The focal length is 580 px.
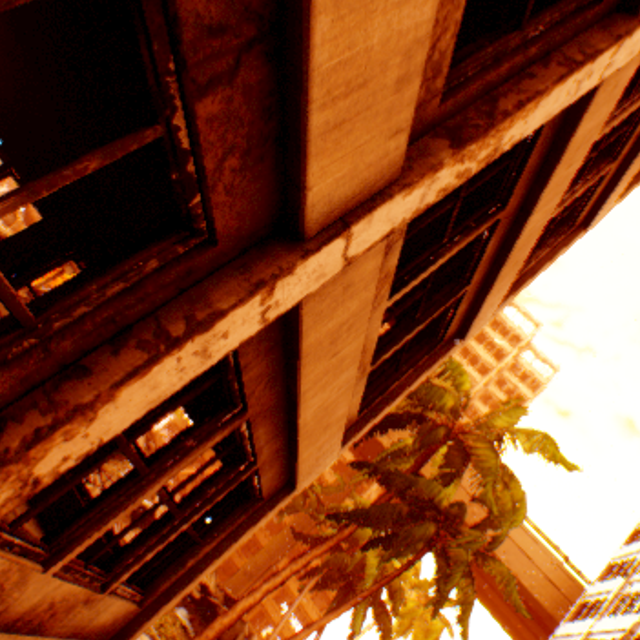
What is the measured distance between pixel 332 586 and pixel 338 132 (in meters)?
40.5

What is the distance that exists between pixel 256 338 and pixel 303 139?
163 cm

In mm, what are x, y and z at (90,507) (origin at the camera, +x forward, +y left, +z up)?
(4034, 1497, -1180)

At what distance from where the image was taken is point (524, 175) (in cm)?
509

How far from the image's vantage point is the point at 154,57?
1657 millimetres

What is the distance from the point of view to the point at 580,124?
15.4ft

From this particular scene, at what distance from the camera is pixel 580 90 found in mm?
3818

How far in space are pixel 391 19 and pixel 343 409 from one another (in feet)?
14.6

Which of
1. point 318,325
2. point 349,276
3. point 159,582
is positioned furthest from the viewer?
point 159,582

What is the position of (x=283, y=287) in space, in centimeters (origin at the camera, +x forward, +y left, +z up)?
(282, 18, 18)

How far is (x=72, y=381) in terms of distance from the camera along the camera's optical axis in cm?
243

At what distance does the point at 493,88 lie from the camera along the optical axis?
3318 millimetres

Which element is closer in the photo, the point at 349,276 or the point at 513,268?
the point at 349,276

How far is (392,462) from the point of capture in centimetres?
2033

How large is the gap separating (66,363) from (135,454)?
59.9 inches

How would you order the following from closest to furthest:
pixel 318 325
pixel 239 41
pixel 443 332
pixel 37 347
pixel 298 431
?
pixel 239 41 < pixel 37 347 < pixel 318 325 < pixel 298 431 < pixel 443 332

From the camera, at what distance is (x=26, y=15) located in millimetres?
5634

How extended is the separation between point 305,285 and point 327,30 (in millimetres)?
1414

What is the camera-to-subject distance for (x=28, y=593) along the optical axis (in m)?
3.98

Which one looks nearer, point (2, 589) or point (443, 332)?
point (2, 589)

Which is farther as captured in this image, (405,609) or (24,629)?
(405,609)

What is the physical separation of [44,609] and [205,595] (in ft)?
63.0

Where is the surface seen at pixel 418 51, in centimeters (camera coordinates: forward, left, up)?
(226, -40, 111)
